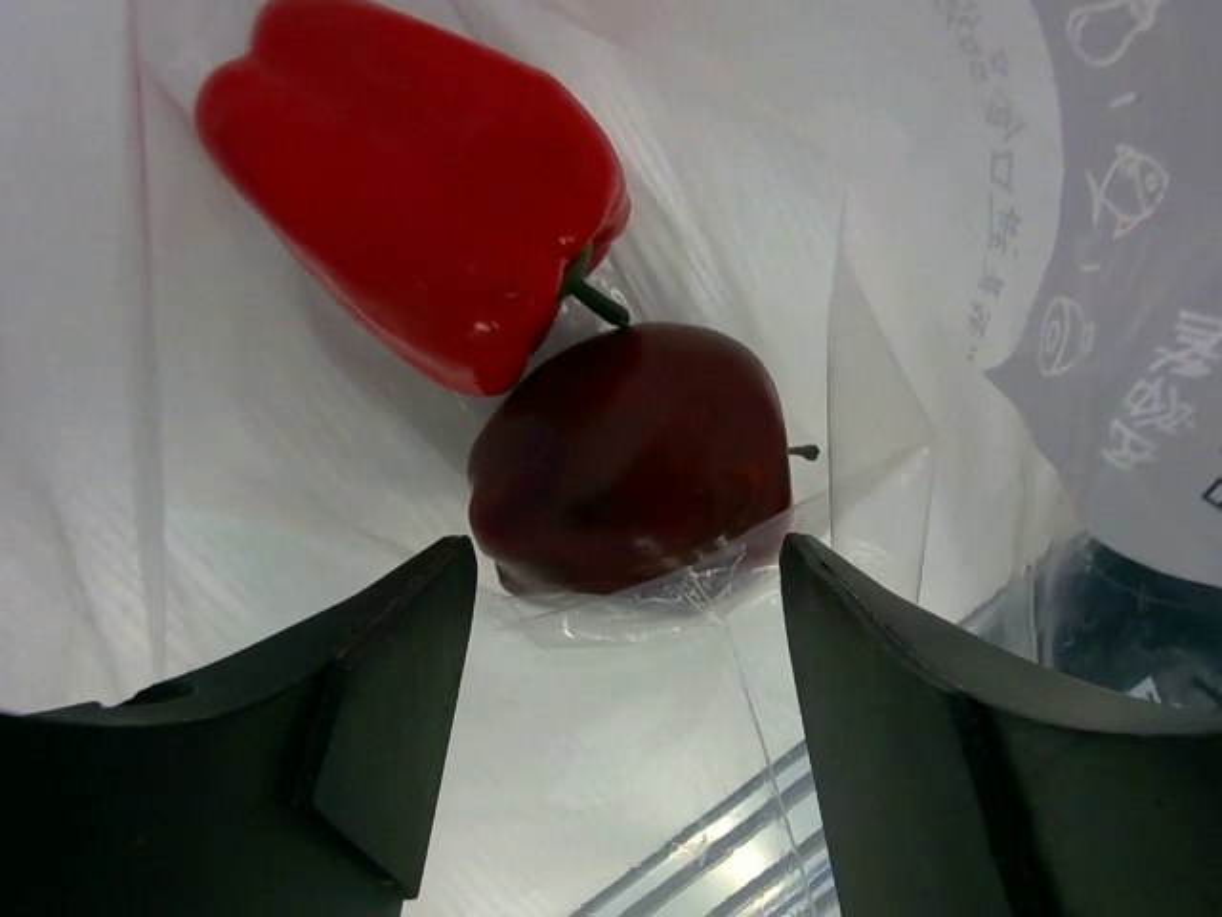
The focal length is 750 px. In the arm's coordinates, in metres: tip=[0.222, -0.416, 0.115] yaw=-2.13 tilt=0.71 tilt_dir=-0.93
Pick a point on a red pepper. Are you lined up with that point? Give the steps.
Red pepper: pixel (430, 172)
Going straight down, the gripper lands at: (600, 526)
Gap right in the image: about -0.032 m
Gap up in the image: about 0.076 m
Image right, in the arm's axes = (cos(yaw), sin(yaw)) = (cos(-2.13), sin(-2.13)) = (-0.531, -0.848)
Image up, in the arm's axes = (-sin(yaw), cos(yaw)) = (0.848, -0.531)
Move = gap right * image right + gap up * image up = -0.032 * (-0.531, -0.848) + 0.076 * (0.848, -0.531) = (0.081, -0.013) m
Goal = tip + move = (0.222, -0.416) + (0.081, -0.013) = (0.303, -0.429) m
Distance to move = sqrt(0.081^2 + (-0.013)^2) = 0.082 m
Lined up (within 0.02 m)? 0.082 >= 0.02, so no
